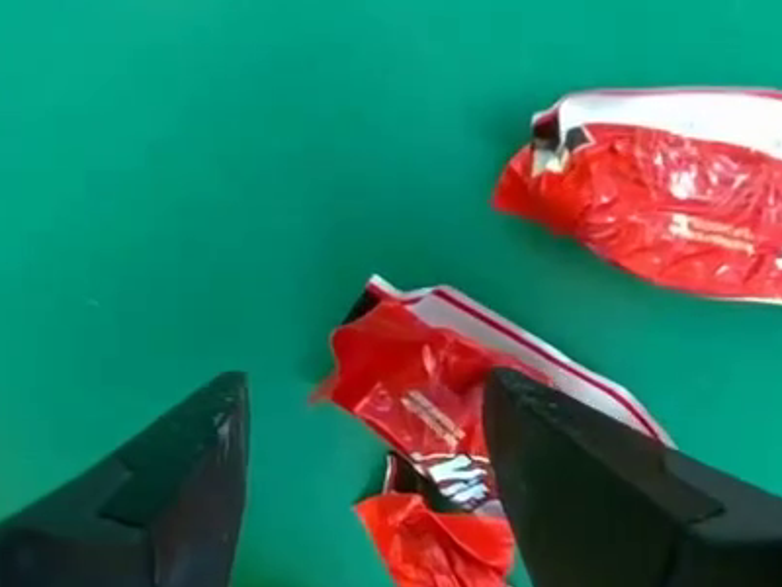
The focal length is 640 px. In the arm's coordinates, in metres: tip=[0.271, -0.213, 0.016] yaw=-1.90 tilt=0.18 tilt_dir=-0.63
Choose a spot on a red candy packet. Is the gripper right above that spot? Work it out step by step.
Red candy packet: at (743, 192)
Where the gripper would land: (359, 397)
Error right in the picture ≈ 0.066 m
Error up in the picture ≈ 0.036 m
Picture right, in the arm's axes = (cos(yaw), sin(yaw)) = (cos(-1.90), sin(-1.90)) = (-0.323, -0.946)
Picture up, in the arm's axes = (-sin(yaw), cos(yaw)) = (0.946, -0.323)
Move = error right × picture right + error up × picture up = 0.066 × (-0.323, -0.946) + 0.036 × (0.946, -0.323) = (0.013, -0.074) m
Target = tip + move = (0.271, -0.213) + (0.013, -0.074) = (0.284, -0.287) m
Distance to move = √(0.013² + (-0.074)²) = 0.075 m
Lined up (within 0.02 m)? 0.075 ≥ 0.02, so no
